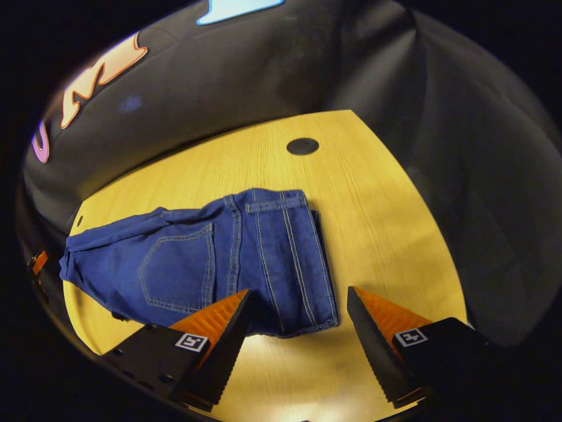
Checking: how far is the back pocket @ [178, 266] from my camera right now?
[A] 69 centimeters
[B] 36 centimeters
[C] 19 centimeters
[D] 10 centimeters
[C] 19 centimeters
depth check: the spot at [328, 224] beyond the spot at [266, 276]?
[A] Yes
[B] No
[A] Yes
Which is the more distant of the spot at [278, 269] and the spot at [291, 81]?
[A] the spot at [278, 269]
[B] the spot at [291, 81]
[B] the spot at [291, 81]
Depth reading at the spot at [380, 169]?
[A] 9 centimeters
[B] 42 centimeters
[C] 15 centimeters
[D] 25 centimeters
[D] 25 centimeters
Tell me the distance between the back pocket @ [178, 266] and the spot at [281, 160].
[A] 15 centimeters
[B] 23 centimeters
[B] 23 centimeters
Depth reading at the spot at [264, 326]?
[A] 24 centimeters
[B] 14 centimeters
[B] 14 centimeters
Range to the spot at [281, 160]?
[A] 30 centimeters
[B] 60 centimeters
[A] 30 centimeters
